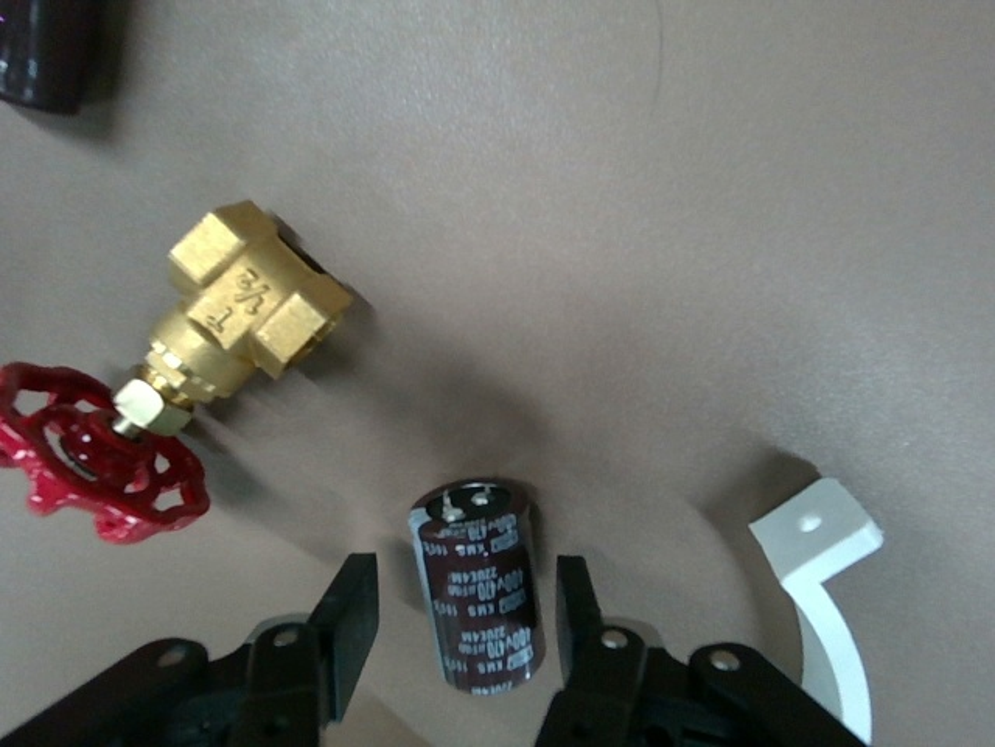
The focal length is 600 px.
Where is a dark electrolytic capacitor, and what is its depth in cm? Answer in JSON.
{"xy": [479, 582], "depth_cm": 14.0}
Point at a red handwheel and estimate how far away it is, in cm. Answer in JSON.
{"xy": [100, 456], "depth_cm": 13.1}
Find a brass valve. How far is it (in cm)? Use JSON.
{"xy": [249, 319], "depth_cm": 13.1}
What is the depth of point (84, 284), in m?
0.15
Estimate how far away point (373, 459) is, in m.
0.16
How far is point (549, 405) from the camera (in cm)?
15.7
